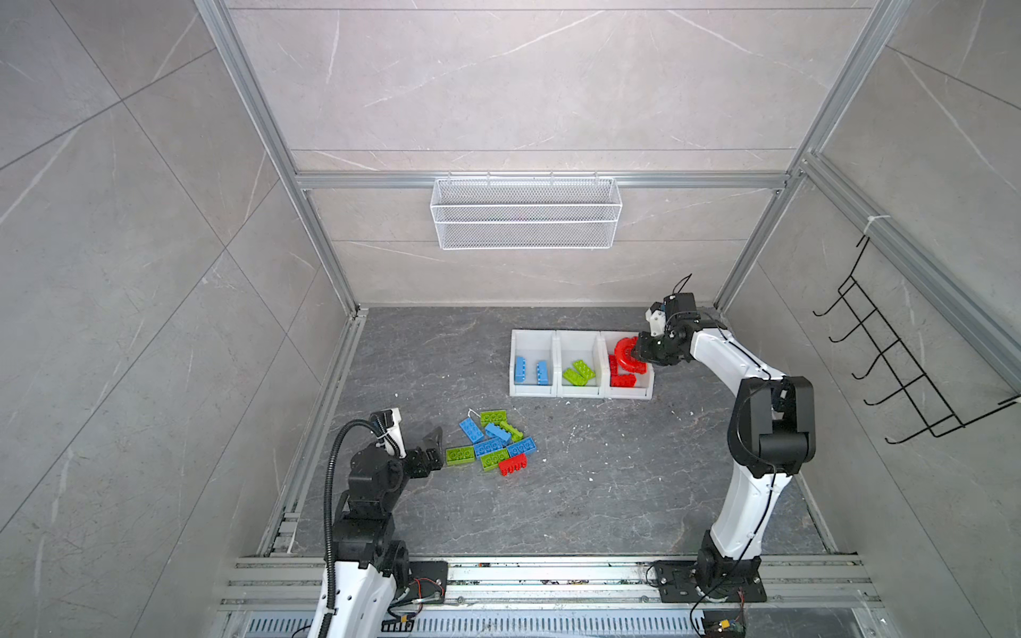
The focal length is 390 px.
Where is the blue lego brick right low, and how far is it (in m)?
(543, 373), 1.031 m
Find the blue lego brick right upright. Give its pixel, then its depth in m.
(520, 362), 1.051 m
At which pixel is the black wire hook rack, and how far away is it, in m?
(888, 347), 0.688 m
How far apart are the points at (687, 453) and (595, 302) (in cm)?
54.7
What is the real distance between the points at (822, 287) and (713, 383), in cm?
33.7
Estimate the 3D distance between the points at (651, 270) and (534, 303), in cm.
37.7
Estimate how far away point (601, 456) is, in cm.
91.7
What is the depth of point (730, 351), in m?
0.637
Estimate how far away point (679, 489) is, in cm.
86.9
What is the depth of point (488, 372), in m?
1.071
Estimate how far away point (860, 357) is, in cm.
79.4
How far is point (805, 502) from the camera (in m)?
0.901
